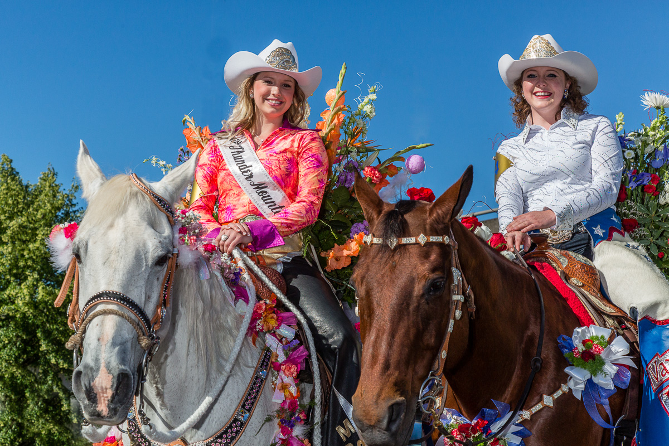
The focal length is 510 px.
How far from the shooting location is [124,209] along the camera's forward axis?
2.70 metres

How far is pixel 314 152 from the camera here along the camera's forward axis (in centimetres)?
435

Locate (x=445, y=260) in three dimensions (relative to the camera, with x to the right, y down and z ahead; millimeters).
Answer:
(588, 199, 2709)

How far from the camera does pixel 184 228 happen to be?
2.97 metres

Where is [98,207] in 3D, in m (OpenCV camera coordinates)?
(-1.24, -0.08, 2.70)

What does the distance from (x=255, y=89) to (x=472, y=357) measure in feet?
9.90

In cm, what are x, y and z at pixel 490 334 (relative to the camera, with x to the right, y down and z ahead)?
(92, 66, 302)

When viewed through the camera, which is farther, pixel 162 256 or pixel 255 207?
pixel 255 207

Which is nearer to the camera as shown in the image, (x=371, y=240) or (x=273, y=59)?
(x=371, y=240)

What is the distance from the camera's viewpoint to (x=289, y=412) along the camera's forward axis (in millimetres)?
3260

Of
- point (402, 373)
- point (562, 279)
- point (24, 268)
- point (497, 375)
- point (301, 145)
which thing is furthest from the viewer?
point (24, 268)

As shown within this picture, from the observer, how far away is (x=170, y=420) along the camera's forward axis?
299 cm

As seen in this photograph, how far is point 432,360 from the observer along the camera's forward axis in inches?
103

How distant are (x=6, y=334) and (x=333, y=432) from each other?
63.9 feet

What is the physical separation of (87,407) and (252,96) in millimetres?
3176

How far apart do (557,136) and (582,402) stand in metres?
2.26

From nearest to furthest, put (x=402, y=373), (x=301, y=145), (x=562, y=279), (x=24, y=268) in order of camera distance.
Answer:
1. (x=402, y=373)
2. (x=562, y=279)
3. (x=301, y=145)
4. (x=24, y=268)

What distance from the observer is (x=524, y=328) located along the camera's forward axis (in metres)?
3.23

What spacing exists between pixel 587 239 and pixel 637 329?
33.7 inches

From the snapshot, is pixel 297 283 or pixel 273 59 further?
pixel 273 59

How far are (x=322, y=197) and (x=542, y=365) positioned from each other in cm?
219

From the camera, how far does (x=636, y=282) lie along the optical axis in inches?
141

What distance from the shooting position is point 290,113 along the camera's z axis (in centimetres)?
495
